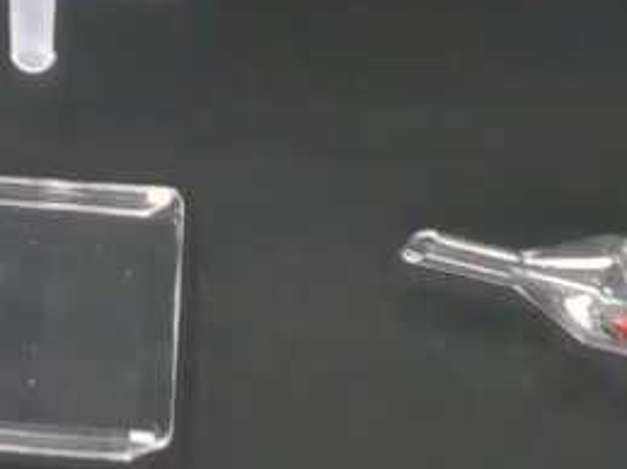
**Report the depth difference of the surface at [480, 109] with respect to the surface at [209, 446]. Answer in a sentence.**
Relative to the camera, the surface at [480, 109] is deeper than the surface at [209, 446] by 0.095 metres.

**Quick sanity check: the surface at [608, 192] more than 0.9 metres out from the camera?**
No.

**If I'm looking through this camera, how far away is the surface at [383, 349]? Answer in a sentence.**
The range from the camera to the surface at [383, 349] is 0.461 metres.

